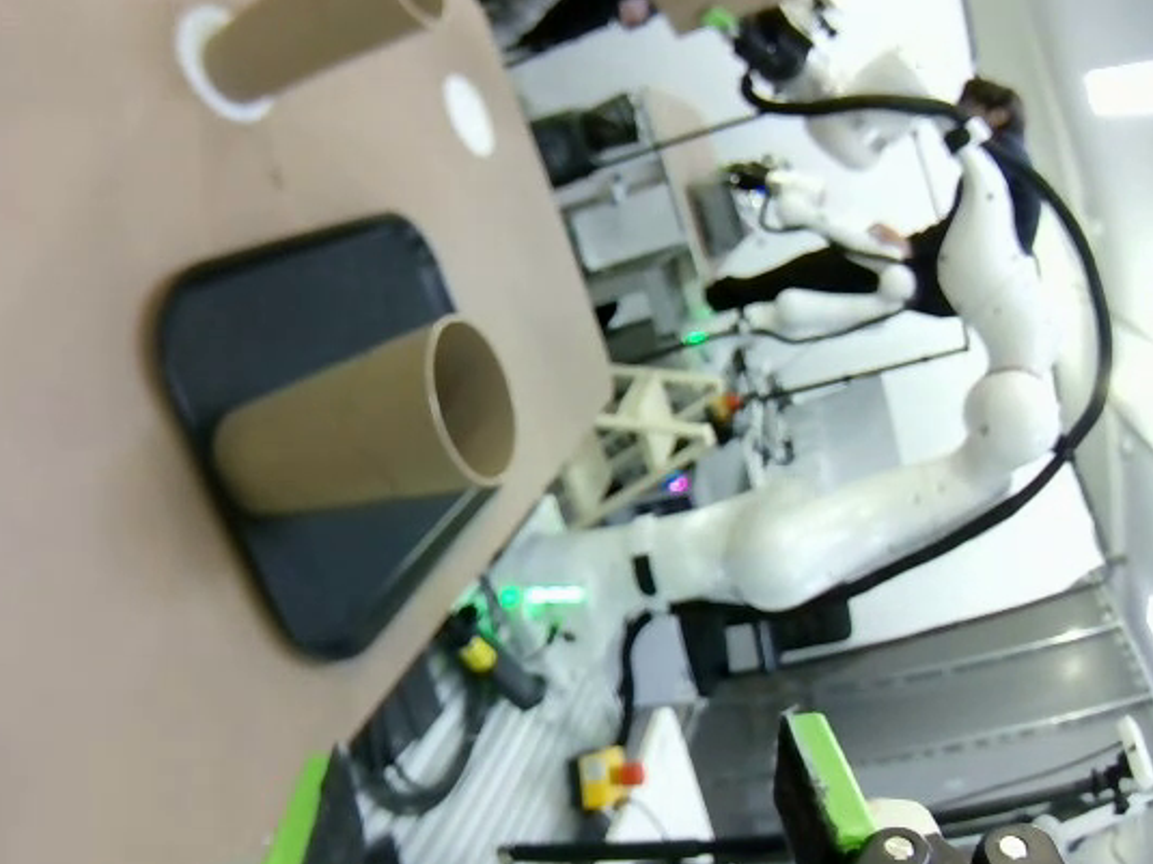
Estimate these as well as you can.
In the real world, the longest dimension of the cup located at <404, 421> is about 16.9 centimetres.
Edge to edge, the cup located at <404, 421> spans 7.3 centimetres.
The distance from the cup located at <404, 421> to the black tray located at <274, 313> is 19.1 centimetres.
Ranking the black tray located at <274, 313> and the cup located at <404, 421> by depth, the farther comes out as the black tray.
